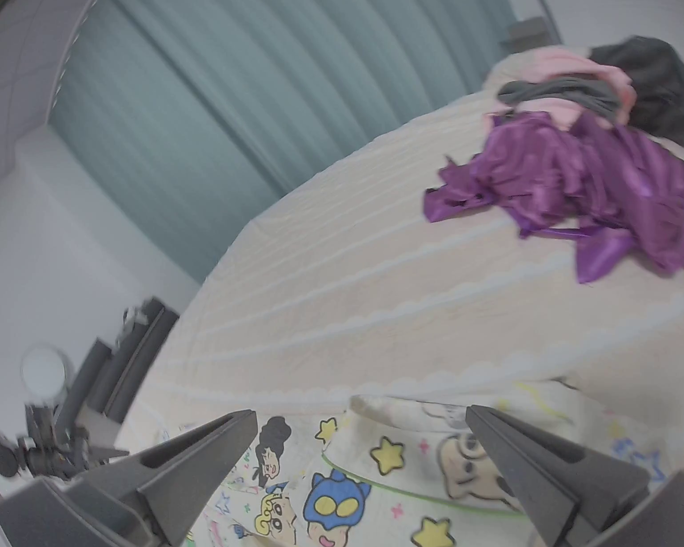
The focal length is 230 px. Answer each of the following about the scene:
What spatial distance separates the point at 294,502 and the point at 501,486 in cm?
14.2

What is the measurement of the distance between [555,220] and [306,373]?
291mm

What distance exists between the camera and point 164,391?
1.475 ft

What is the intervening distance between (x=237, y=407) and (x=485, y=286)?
31.7 cm

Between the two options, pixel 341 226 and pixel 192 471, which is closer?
pixel 192 471

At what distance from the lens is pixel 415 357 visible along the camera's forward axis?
0.171m

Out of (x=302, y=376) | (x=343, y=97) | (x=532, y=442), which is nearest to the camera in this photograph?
(x=532, y=442)

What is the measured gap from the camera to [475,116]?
0.513m

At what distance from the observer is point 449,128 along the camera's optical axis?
1.784ft

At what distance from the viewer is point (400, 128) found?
0.878m

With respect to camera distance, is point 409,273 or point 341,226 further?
point 341,226

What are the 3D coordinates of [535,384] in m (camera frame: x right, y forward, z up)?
(0.113, 0.097, -0.062)

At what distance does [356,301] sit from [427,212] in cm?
15.0

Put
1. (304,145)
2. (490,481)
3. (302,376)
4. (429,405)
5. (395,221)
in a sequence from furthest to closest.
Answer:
(304,145) → (395,221) → (302,376) → (429,405) → (490,481)

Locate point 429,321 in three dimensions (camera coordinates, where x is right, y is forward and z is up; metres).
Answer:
(0.076, 0.188, -0.041)

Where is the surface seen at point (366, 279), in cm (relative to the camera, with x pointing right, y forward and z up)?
(3.1, 28.4, -0.7)

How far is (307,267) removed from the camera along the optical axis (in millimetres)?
415

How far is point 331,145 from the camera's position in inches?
51.37

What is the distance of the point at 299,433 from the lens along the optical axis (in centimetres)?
17.0

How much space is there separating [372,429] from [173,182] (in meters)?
2.128

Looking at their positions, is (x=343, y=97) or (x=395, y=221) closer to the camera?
(x=395, y=221)

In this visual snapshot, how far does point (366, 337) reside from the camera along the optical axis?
0.217m

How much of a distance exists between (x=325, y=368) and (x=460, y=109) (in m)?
0.890
